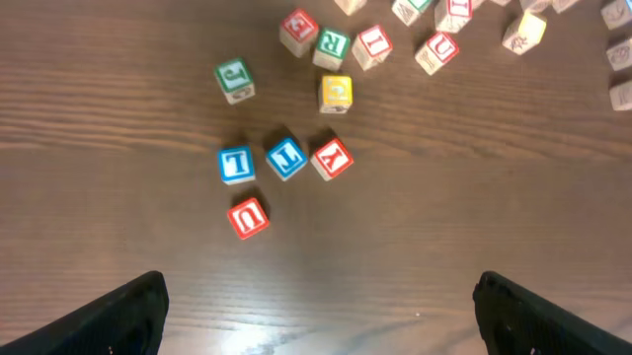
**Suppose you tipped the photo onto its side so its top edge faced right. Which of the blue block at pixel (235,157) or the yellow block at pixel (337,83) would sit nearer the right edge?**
the yellow block

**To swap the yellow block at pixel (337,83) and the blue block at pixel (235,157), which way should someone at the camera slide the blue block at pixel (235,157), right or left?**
right

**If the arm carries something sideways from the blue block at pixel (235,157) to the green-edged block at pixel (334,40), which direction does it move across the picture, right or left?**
right

